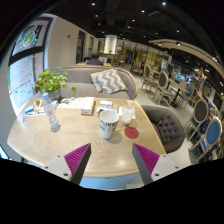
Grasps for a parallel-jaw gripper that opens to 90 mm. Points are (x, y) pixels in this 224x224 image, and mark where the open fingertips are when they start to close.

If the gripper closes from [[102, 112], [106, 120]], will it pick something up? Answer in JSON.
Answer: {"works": true}

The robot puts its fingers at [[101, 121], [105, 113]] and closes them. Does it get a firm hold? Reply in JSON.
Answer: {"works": false, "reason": "finger_hits_object"}

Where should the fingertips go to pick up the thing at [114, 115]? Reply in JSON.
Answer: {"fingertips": [[99, 124], [118, 125]]}

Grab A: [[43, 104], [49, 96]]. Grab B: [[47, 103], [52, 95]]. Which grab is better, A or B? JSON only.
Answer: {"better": "A", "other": "slips"}

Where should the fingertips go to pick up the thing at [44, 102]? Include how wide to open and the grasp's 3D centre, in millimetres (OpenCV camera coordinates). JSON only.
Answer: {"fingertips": [[41, 103], [50, 97]], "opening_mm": 65, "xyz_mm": [-331, -57, 335]}

